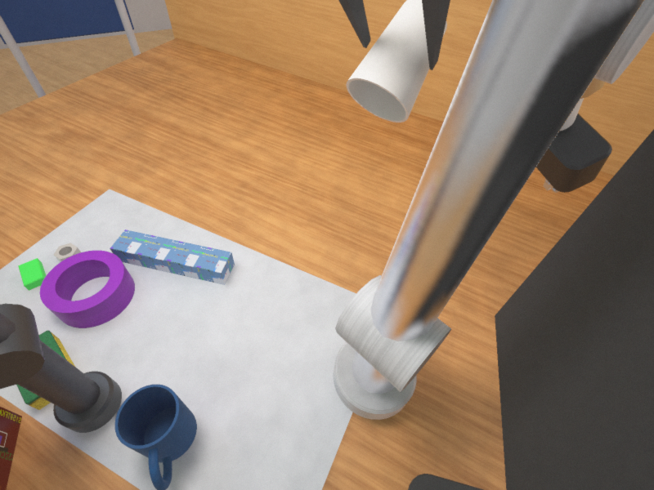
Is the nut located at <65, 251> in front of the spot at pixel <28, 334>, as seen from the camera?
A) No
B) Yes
A
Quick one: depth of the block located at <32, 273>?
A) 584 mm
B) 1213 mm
A
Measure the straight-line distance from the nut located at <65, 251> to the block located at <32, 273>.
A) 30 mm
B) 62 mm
B
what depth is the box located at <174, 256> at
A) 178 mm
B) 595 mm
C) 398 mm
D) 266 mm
B
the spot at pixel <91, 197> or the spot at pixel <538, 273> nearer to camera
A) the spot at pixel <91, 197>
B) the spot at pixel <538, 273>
B
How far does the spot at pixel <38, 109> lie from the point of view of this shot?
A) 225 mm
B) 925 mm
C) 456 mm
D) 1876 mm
B
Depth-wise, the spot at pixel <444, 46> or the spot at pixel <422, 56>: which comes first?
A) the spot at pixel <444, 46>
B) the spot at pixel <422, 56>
B
